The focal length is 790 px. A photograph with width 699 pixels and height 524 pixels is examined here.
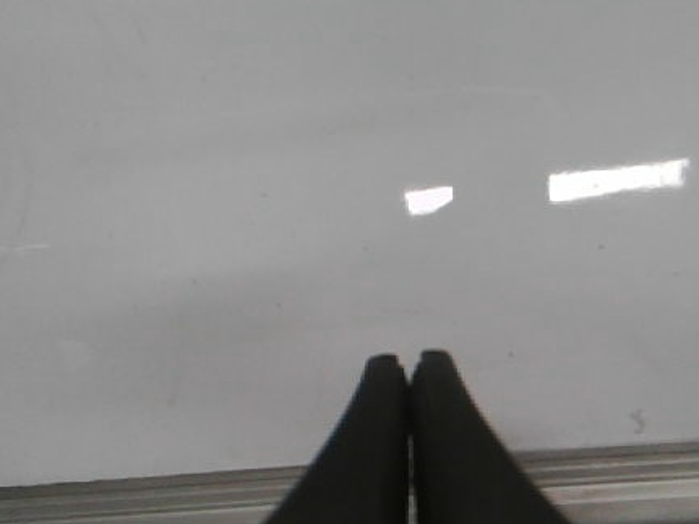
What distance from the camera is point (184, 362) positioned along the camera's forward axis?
0.205 meters

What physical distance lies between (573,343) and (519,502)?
0.118m

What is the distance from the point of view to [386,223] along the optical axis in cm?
19.1

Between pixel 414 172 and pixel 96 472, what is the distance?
11.2 centimetres

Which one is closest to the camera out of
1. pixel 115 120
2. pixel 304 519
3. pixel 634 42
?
pixel 304 519

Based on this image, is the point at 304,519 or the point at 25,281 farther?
the point at 25,281

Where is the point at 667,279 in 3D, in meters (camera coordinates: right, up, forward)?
(0.074, -0.004, 0.182)

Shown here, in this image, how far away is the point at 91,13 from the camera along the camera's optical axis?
0.194 meters

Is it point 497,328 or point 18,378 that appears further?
point 18,378

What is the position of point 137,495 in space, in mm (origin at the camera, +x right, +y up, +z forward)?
(-53, -58, 212)

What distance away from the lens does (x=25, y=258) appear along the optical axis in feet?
0.680

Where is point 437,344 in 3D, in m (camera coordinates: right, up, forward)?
(0.021, -0.020, 0.194)

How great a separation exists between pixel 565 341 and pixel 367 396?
4.03 inches

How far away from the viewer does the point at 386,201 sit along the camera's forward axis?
190 mm

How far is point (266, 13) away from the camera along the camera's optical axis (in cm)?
18.7

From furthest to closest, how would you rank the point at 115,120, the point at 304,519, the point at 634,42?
the point at 115,120 > the point at 634,42 > the point at 304,519

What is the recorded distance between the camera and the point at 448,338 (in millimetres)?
193

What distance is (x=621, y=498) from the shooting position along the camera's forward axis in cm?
19.0

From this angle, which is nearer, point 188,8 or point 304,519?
point 304,519

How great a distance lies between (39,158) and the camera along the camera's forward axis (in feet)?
0.664
